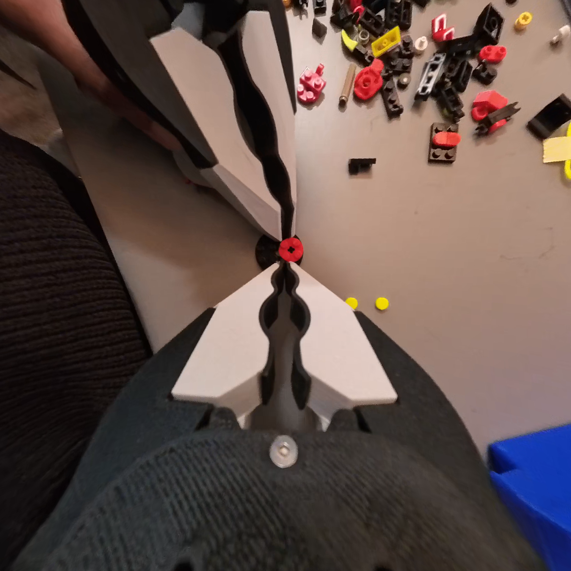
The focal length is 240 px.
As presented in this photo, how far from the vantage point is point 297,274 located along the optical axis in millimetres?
118

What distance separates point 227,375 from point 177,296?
0.12m

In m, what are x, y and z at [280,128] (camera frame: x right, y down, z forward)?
(-0.003, -0.080, 0.122)

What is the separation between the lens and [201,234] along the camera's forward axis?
0.545 ft

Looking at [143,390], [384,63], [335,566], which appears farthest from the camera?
[384,63]

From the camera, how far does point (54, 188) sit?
14.2 cm

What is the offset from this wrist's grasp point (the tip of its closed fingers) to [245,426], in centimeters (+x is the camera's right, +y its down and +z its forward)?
(-2.7, 11.1, 1.1)

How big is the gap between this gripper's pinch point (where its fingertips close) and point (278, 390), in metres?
0.09

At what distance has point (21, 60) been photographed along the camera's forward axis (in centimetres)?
17.3

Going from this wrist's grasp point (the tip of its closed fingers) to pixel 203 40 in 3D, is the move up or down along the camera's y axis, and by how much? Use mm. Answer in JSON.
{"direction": "up", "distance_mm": 98}

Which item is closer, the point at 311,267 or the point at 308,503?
the point at 308,503

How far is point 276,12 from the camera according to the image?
10.8cm

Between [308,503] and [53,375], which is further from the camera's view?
[53,375]

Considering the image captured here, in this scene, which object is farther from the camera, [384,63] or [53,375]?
[384,63]

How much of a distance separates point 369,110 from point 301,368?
17.6 centimetres

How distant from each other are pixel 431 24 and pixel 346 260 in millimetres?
161

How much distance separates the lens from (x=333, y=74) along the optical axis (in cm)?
16.2

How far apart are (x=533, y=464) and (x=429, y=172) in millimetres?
180

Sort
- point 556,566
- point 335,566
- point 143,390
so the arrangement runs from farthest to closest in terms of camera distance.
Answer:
1. point 556,566
2. point 143,390
3. point 335,566

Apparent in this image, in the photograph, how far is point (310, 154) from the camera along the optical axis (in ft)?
0.54

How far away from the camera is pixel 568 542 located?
0.322ft

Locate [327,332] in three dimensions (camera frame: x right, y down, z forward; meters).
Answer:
(0.015, 0.016, 0.085)

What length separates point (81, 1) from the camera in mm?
64

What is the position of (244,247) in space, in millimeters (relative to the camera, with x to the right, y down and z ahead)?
(-29, -26, 165)

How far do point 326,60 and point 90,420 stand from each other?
0.27 metres

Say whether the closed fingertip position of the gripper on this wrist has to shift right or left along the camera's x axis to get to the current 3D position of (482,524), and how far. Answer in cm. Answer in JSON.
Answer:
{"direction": "right", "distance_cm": 3.3}

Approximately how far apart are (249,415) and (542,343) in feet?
0.65
